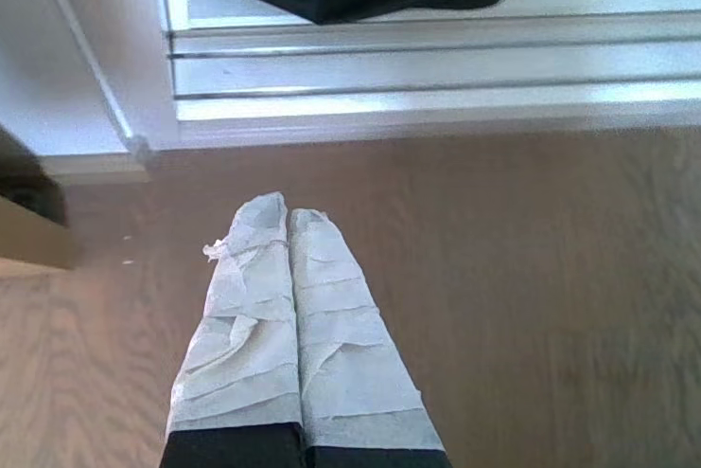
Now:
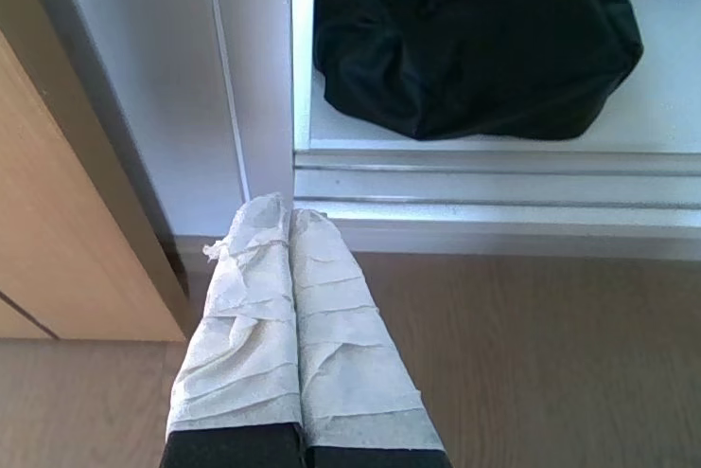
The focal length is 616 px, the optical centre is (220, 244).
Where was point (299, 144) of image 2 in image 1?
[177, 24]
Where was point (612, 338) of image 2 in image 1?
[512, 220]
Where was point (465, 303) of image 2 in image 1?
[370, 195]
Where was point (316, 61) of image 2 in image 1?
out of view
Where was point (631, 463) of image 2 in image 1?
[520, 342]
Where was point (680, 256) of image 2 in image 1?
[583, 126]
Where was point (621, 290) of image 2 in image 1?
[523, 167]
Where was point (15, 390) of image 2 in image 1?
out of view
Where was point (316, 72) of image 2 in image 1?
out of view
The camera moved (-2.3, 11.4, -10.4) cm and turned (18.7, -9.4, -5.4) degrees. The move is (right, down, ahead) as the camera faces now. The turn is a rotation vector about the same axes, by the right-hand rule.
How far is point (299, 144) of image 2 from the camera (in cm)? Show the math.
Same point in image 1: (177, 24)
Lens distortion: small
Corrected for the turn = (177, 24) rotated by (-18.7, 9.4, 5.4) degrees = (289, 235)
Shift in y = 235 − 144 = 91 px
Pixels from centre = 235 − 244 = -9 px
Depth = (focal length × move down − pixels from centre × move ahead) / shift = (616 × 11.4 − (-9) × (-10.4)) / 91 = (7022.4 − 93.6) / 91 = 6928.8 / 91 = 76.1 cm
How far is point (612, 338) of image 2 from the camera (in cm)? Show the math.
Same point in image 1: (512, 220)
Lens distortion: small
Corrected for the turn = (512, 220) rotated by (-18.7, 9.4, 5.4) degrees = (659, 473)
Shift in y = 473 − 338 = 135 px
Pixels from centre = 473 − 244 = 229 px
Depth = (focal length × move down − pixels from centre × move ahead) / shift = (616 × 11.4 − 229 × (-10.4)) / 135 = (7022.4 − (-2381.6)) / 135 = 9404 / 135 = 69.7 cm
